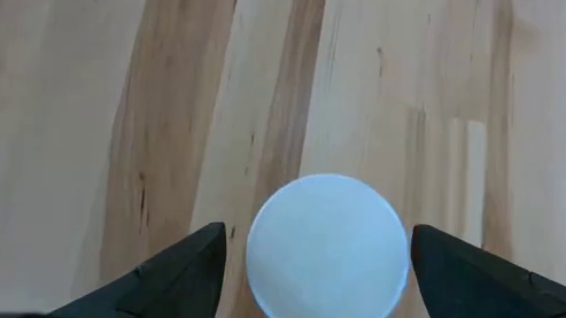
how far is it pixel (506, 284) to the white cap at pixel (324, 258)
Just about 4.4 centimetres.

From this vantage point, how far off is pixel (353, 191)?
About 10.2 centimetres from the camera.

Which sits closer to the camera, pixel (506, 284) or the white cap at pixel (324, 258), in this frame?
Pixel (506, 284) is the nearer one.

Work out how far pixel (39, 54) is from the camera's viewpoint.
It's 18.0 centimetres away.

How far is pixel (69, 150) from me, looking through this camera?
I'd estimate 16.9 centimetres.

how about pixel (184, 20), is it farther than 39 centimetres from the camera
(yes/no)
No.

